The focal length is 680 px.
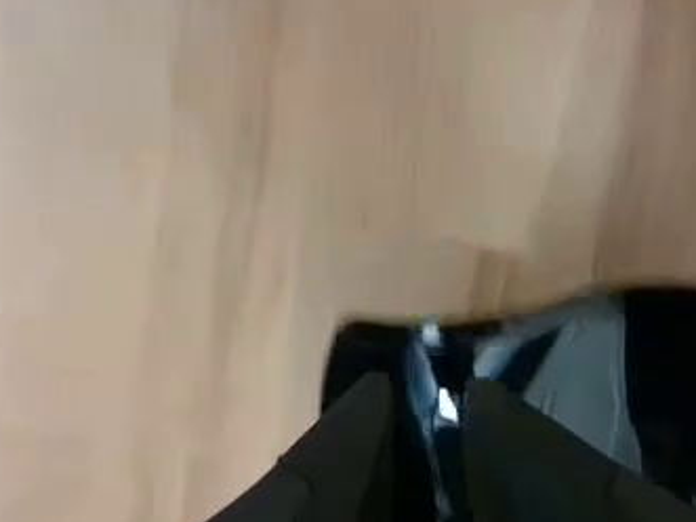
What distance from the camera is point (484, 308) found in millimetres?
164

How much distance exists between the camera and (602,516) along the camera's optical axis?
6.2 cm

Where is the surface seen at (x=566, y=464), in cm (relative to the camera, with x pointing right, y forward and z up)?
(2.4, 7.3, -2.2)

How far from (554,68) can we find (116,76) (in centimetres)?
9.9

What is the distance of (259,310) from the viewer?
169 millimetres

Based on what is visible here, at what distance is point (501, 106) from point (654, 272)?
54mm

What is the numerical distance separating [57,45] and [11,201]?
0.128 ft

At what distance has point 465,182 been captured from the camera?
0.158 meters

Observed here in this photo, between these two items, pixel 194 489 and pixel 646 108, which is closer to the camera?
pixel 646 108

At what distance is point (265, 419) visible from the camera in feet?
0.576

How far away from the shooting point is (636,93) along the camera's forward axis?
0.150 meters

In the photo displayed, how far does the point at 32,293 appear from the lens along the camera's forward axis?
0.568ft

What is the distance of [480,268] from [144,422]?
3.77 inches

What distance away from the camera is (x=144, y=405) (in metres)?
0.178

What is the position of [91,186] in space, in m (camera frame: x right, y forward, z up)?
(-0.061, 0.166, 0.018)

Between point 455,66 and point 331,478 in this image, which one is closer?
point 331,478
